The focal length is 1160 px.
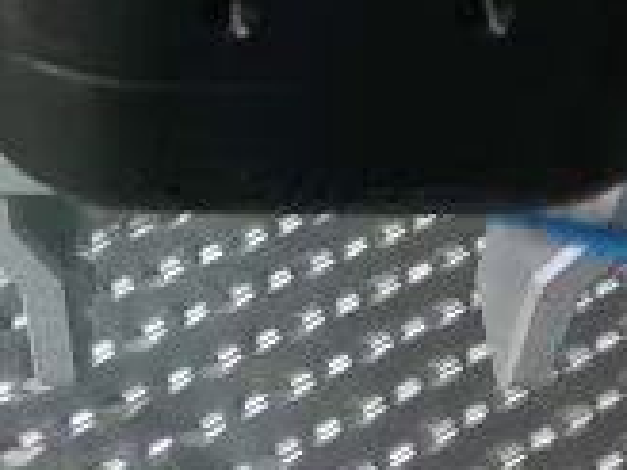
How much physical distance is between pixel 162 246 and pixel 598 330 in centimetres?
13.1

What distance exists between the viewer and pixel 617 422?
32.6 cm

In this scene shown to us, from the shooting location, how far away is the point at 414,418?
11.80 inches

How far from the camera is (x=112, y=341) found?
0.277 metres

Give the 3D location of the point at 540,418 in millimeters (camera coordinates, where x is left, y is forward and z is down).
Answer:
(-61, 317, 49)

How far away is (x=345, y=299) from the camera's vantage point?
1.025ft

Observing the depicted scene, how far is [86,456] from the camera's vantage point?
25.7 cm

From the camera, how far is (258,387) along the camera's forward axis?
0.937ft

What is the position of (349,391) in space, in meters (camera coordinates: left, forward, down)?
(-0.009, 0.296, 0.040)

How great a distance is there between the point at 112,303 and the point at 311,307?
0.054m

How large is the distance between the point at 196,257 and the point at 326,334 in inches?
1.55

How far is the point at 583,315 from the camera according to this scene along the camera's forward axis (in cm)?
34.5

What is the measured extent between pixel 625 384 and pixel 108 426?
0.152 meters

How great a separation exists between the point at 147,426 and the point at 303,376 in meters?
0.044

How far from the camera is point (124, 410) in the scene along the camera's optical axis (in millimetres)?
267

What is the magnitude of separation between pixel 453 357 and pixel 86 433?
10.6 cm

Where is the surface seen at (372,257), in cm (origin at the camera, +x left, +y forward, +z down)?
(-1.6, 32.6, 0.6)

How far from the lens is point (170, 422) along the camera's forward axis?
0.271m
